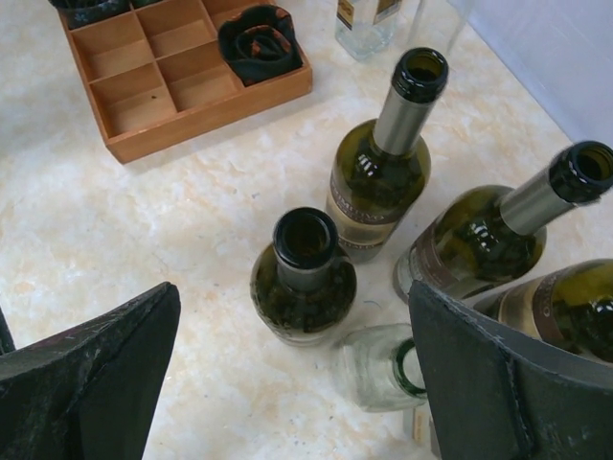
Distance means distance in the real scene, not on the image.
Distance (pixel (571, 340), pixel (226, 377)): 32.0 cm
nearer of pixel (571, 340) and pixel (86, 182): Pixel (571, 340)
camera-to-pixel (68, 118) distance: 53.1 cm
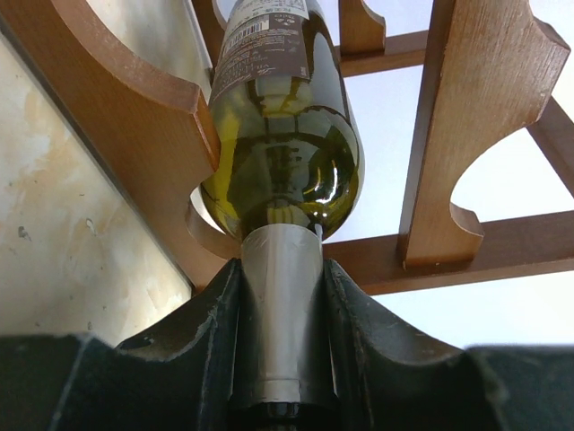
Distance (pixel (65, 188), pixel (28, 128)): 2.0 cm
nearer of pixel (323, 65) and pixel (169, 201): Pixel (169, 201)
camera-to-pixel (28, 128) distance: 10.4 cm
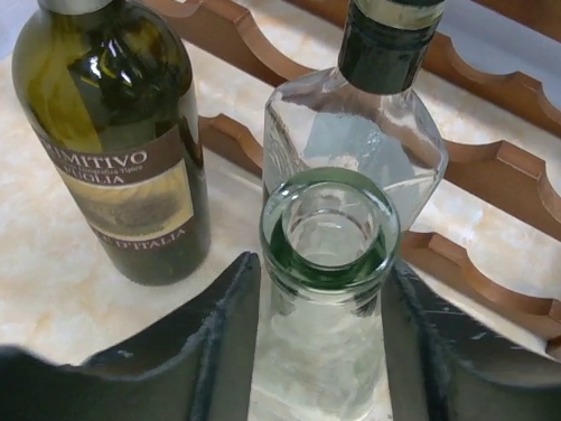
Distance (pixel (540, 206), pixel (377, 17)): 17.2 cm
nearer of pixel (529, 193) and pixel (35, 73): Pixel (35, 73)
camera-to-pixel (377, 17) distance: 13.7 cm
